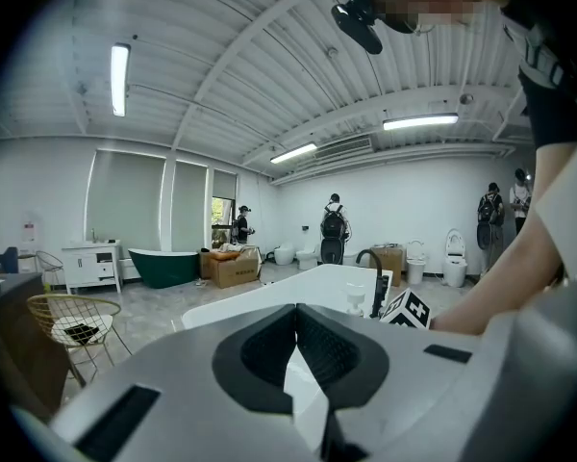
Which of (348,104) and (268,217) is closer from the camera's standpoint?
(348,104)

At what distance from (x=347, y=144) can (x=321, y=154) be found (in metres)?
0.599

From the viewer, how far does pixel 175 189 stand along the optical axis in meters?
2.640

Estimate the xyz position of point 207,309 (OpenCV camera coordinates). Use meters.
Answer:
(-0.394, 0.377, 0.598)

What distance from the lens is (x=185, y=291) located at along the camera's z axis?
193.9cm

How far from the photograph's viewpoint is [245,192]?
12.706 feet

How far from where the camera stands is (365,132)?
210.0 cm

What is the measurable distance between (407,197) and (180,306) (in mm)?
4362

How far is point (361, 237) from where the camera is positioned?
10.323 feet

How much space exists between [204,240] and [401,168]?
4736 millimetres

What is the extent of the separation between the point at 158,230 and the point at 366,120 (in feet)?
14.684

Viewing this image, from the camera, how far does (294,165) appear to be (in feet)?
12.720

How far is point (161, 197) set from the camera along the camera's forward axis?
2417mm

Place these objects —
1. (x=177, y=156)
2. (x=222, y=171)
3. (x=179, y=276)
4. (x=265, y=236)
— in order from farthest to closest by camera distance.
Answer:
1. (x=265, y=236)
2. (x=222, y=171)
3. (x=177, y=156)
4. (x=179, y=276)

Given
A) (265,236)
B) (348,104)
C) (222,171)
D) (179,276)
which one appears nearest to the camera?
(348,104)

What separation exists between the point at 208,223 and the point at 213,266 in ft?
4.159

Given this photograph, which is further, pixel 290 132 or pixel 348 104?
pixel 290 132

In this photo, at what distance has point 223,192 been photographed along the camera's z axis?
137.77 inches

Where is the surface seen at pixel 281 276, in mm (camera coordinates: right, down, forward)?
(-152, 949, 2917)

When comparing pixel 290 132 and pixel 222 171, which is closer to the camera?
pixel 290 132

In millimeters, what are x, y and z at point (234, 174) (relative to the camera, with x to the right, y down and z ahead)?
(-1472, -1527, 3670)

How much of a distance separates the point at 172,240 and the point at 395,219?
4775 millimetres

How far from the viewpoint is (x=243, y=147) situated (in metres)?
2.994
